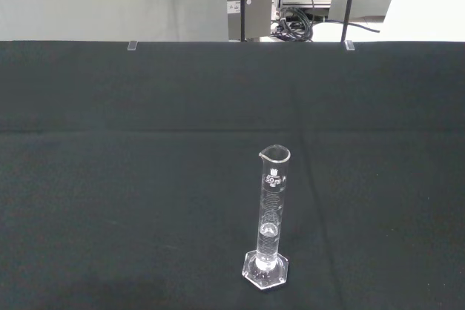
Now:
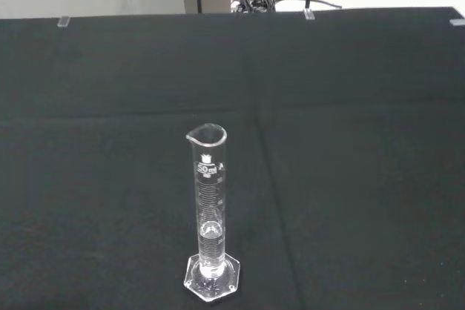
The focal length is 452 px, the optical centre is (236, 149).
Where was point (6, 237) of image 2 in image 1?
[97, 228]
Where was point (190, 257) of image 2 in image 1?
[247, 253]
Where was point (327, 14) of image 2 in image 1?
[366, 45]
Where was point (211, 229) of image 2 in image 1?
[268, 230]
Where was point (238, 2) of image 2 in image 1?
[277, 24]
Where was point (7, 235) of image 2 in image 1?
[97, 226]
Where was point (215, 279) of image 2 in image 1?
[268, 272]
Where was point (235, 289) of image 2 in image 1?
[284, 281]
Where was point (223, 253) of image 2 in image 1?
[277, 250]
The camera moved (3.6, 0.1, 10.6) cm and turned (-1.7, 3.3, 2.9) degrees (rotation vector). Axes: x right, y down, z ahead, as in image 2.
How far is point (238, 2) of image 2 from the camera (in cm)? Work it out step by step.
In image 1: (277, 24)
Lens distortion: small
Corrected for the turn = (277, 24) rotated by (1.7, -3.3, -2.9) degrees = (244, 9)
Parallax in y = 9 - 2 = 7 px, too small to triangulate
Depth by eye ~ 246.1 cm
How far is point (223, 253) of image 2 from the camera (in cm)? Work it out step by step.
In image 1: (277, 250)
Lens distortion: small
Corrected for the turn = (277, 250) rotated by (1.7, -3.3, -2.9) degrees = (255, 234)
Parallax in x = 255 - 223 = 32 px
Pixels from centre = 255 - 236 = 19 px
Depth = (focal length * move right - pixels from centre * move ahead) / parallax = (452 * 3.6 - 19 * 10.6) / 32 = (1627.2 - 201.4) / 32 = 1425.8 / 32 = 44.6 cm
